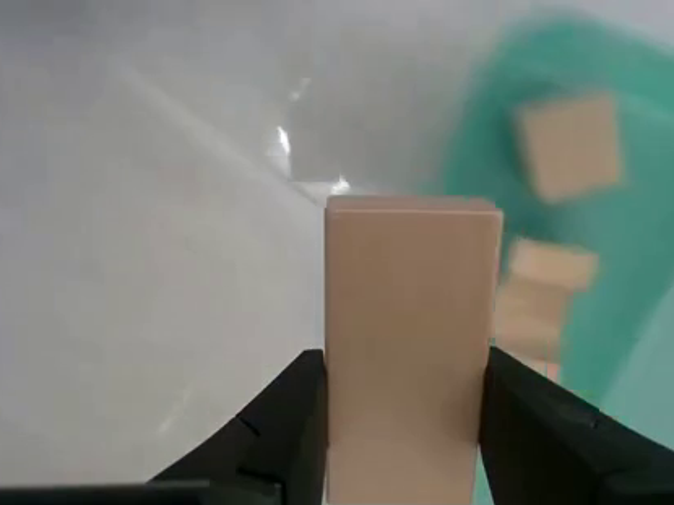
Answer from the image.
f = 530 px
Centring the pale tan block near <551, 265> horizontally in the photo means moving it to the left.
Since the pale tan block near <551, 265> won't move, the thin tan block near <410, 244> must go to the right in the image to meet it.
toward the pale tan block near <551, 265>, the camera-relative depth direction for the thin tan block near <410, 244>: farther
